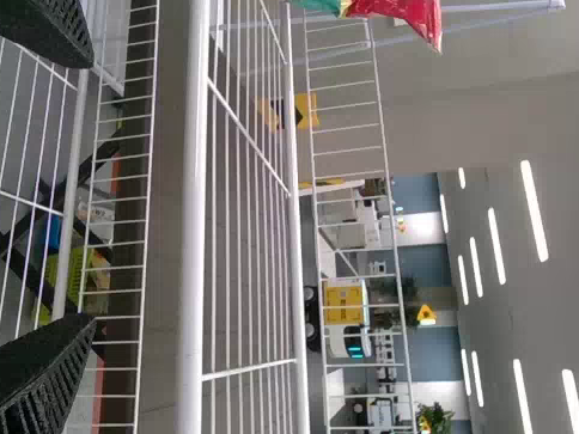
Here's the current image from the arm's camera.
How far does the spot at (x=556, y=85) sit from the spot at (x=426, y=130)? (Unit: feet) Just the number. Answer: 1.5
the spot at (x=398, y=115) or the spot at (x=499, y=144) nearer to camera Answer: spot at (x=398, y=115)
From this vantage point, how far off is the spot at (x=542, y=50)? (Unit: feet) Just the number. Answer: 4.9
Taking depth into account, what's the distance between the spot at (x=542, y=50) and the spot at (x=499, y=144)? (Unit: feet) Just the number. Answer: 1.6
